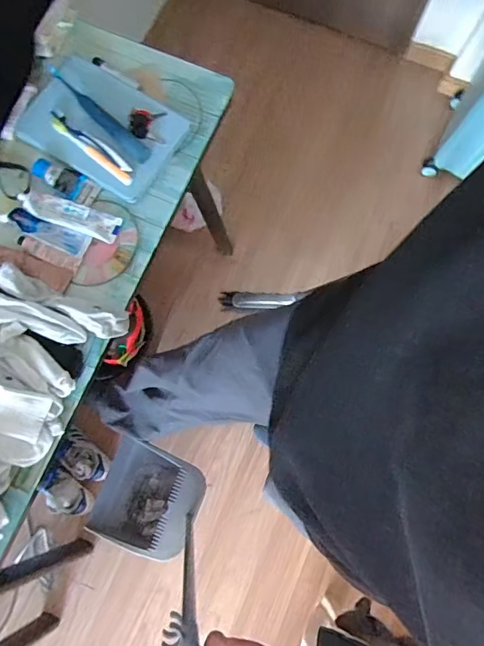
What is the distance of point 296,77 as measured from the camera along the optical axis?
1.826 metres

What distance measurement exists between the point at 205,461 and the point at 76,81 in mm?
1105

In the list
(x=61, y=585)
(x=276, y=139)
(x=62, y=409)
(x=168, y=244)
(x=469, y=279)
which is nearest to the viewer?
(x=469, y=279)

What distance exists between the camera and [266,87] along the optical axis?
1.819 metres

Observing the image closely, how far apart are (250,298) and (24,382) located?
72.8 centimetres

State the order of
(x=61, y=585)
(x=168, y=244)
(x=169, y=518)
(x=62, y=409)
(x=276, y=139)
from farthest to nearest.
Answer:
(x=276, y=139), (x=168, y=244), (x=61, y=585), (x=169, y=518), (x=62, y=409)

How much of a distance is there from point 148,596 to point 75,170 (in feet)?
3.996

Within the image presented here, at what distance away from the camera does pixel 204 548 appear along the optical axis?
1.404 meters

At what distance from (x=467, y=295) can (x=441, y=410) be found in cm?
7.3

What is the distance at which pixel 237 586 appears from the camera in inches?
53.90

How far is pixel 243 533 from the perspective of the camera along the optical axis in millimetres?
1452

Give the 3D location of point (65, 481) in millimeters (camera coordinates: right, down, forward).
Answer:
(-505, 454, 1324)

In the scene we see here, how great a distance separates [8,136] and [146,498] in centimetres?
89.5

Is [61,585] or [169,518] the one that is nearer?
[169,518]

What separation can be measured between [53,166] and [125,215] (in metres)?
0.151

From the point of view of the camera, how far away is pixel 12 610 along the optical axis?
1226mm

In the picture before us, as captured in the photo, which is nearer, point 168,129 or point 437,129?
point 168,129

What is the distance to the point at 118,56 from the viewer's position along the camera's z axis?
894mm

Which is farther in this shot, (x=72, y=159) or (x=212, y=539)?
(x=212, y=539)

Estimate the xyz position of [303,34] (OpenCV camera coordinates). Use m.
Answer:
(0.234, -1.097, 1.764)

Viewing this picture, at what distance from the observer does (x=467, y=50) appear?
1678mm

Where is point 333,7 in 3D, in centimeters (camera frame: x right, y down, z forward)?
(34.0, -116.6, 171.4)

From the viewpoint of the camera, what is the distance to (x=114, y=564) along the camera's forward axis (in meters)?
1.400
